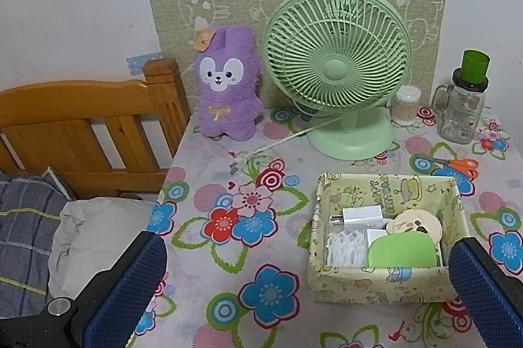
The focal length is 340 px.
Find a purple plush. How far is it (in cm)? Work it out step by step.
Position in the image: (229, 66)
Edge pixels: (226, 26), (230, 137)
Size in pixels = √((230 − 226)² + (137 − 26)²) = 111 px
True size ≈ 22.2 cm
Depth = focal length × true size / size in pixels = 340 × 22.2 / 111 = 68.0 cm
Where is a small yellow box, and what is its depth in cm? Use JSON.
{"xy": [432, 193], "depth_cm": 46.9}
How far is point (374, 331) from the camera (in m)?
0.381
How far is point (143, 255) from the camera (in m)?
0.090
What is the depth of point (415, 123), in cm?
71.1
